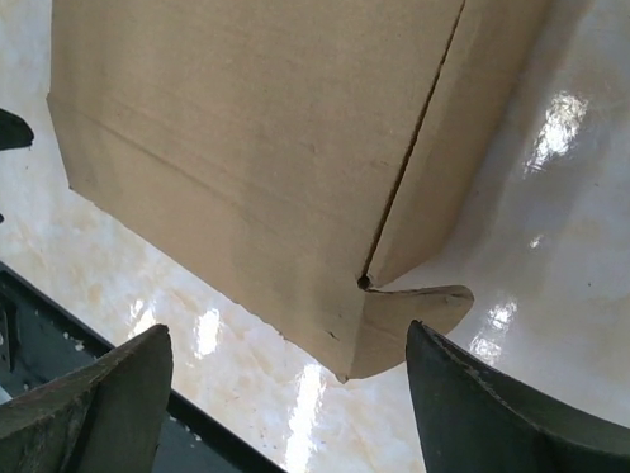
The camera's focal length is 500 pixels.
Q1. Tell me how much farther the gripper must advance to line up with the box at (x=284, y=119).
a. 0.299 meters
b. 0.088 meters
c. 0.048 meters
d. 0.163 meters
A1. c. 0.048 meters

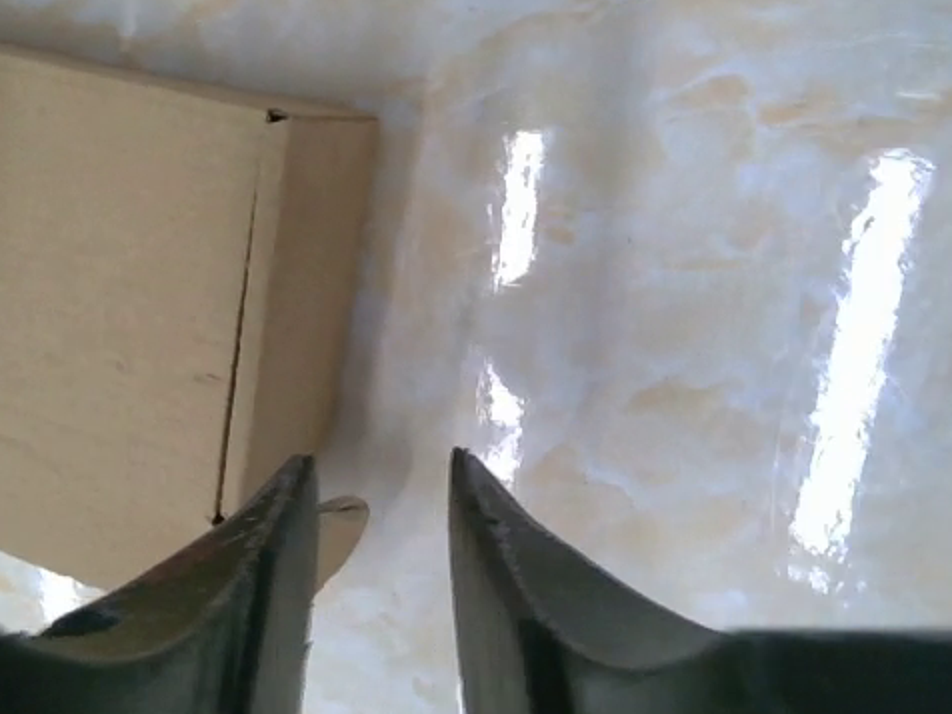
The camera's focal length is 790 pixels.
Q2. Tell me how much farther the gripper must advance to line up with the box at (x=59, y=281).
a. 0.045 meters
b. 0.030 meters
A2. a. 0.045 meters

